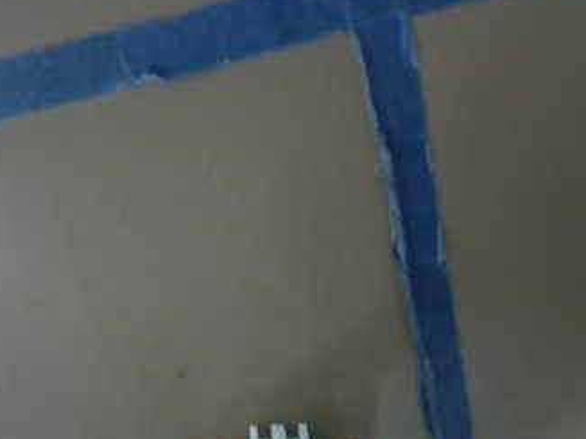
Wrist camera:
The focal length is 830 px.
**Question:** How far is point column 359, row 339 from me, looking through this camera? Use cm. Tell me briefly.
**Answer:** Approximately 16.5 cm.

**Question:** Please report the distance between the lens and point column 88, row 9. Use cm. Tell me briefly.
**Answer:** Estimated at 13.8 cm.

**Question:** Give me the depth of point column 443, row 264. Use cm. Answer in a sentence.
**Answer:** It's about 16.1 cm away.

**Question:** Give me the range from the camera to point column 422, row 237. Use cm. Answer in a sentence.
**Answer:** It's 15.9 cm away.

